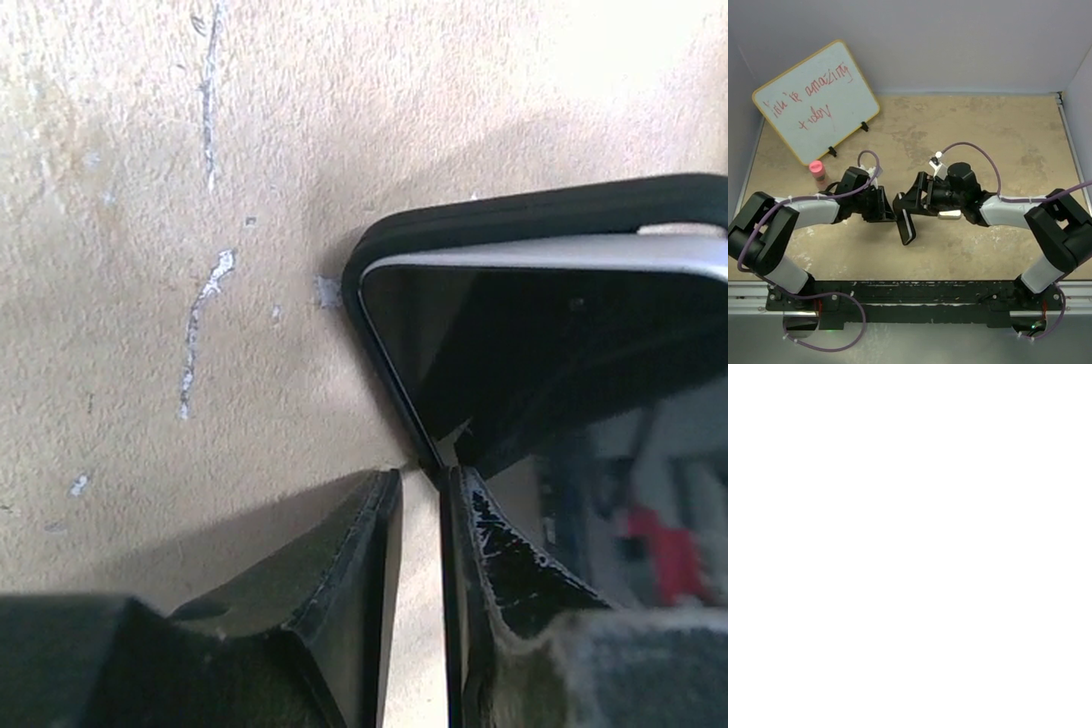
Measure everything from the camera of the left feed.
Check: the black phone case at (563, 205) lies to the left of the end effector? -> no
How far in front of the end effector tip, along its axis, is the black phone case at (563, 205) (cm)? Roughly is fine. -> approximately 1 cm
